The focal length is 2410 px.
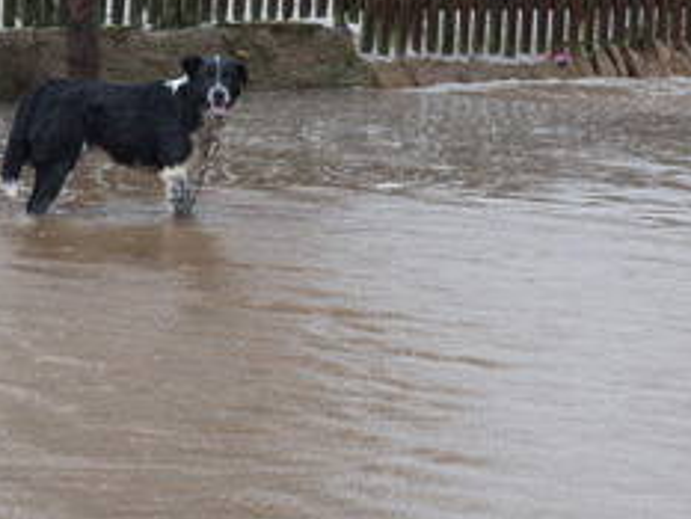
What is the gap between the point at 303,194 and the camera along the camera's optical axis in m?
12.0

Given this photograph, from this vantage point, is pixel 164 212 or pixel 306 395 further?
pixel 164 212

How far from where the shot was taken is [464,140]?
14.8 m

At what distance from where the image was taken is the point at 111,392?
7228mm

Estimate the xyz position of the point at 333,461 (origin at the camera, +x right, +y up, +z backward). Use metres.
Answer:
(-0.03, -0.54, -6.53)

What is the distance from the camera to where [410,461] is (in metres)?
6.56

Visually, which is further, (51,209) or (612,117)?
(612,117)

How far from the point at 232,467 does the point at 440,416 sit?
0.91 metres

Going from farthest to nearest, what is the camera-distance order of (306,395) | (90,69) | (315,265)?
(90,69) > (315,265) > (306,395)

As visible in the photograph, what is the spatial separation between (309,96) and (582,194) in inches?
208

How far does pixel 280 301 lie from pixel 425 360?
1.14 metres

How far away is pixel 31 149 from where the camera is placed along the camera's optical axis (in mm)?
11082

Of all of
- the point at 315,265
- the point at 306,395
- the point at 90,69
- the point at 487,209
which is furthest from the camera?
the point at 90,69

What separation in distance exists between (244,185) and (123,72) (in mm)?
4447

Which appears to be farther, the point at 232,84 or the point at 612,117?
the point at 612,117

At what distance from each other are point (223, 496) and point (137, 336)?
2119mm

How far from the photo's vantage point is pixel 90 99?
36.5 feet

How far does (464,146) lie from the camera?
1445 cm

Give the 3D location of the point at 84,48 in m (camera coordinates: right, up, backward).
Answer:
(-1.67, 1.35, -15.36)

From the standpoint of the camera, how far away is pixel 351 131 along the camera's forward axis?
15.0 m

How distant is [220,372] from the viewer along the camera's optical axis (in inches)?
300

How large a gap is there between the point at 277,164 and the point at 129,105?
2.17m

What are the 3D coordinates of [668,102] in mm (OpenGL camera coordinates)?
(2354, 1151, -17890)
